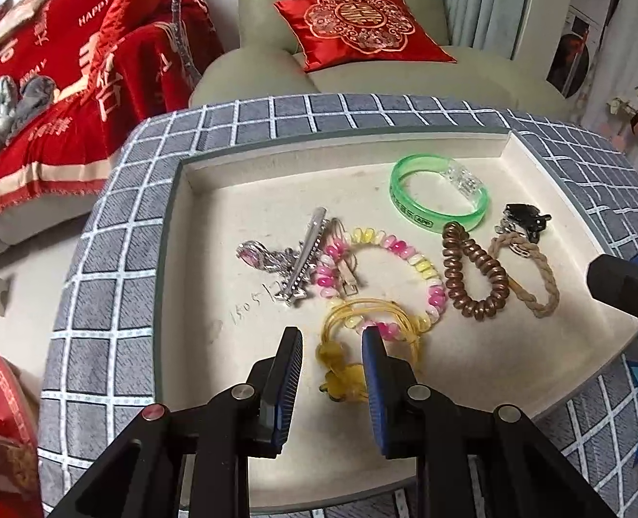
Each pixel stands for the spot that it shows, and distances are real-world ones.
Please compute the straight-line distance between the spot at pixel (237, 303) and the spot at pixel (469, 56). Answer: Around 0.970 metres
Ranking the spot at pixel (500, 322) and the spot at pixel (182, 443) by distance from the camera, which comes out farther? Answer: The spot at pixel (500, 322)
Roughly how far is the spot at pixel (226, 124) from the spot at pixel (186, 312) in the actual scene? Answer: Around 0.211 metres
Along the viewing direction, how far away is the spot at pixel (237, 303)? Answer: Around 0.161 metres
Could you estimate how far the spot at pixel (226, 124) is from the camera? Answer: Around 0.278 metres
How far is the spot at pixel (500, 322) away from the spot at pixel (182, 443)? Answer: Around 0.168 metres
How much distance separates the camera from the spot at pixel (469, 56)? Answer: Around 0.676 metres
